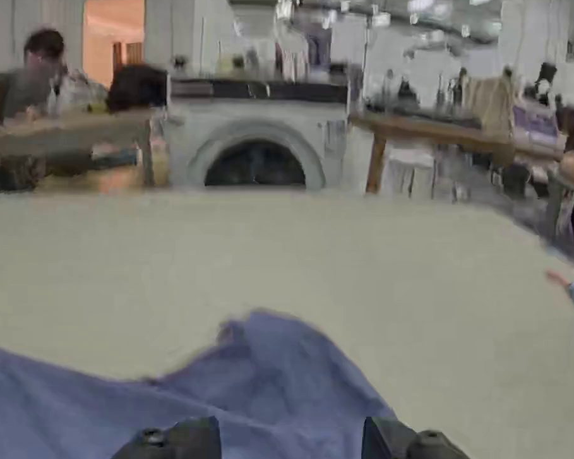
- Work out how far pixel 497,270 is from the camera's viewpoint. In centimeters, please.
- 55.5cm.
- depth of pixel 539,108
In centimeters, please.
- 142.5cm.
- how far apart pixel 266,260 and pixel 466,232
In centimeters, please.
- 45.9cm.
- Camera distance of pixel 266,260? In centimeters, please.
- 53.7cm.
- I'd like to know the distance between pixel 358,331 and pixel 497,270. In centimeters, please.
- 33.6cm.
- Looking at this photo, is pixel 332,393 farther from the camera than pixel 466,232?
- Nope.
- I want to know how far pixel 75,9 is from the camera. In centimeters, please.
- 466.1cm.
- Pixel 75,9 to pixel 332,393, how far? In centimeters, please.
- 686.8cm.
